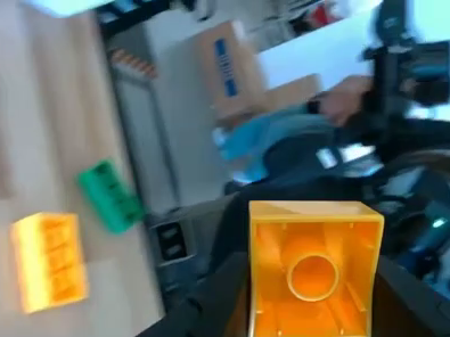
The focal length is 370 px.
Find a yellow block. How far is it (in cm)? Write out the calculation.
Pixel: (46, 237)
Edges: (42, 213), (56, 306)
Size in pixels = sqrt((56 - 42)**2 + (306 - 213)**2) = 94 px
True size ~ 6.5 cm
Depth = focal length * true size / size in pixels = 370 * 6.5 / 94 = 25.6 cm
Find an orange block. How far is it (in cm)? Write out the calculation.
Pixel: (313, 238)
Edges: (252, 271), (375, 272)
Size in pixels = sqrt((375 - 252)**2 + (272 - 271)**2) = 123 px
True size ~ 3.0 cm
Depth = focal length * true size / size in pixels = 370 * 3.0 / 123 = 9.0 cm
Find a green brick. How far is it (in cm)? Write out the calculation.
Pixel: (116, 204)
Edges: (91, 168), (130, 225)
Size in pixels = sqrt((130 - 91)**2 + (225 - 168)**2) = 69 px
True size ~ 6.2 cm
Depth = focal length * true size / size in pixels = 370 * 6.2 / 69 = 33.2 cm
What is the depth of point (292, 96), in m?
3.38
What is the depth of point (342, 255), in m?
0.09
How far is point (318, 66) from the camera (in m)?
3.33
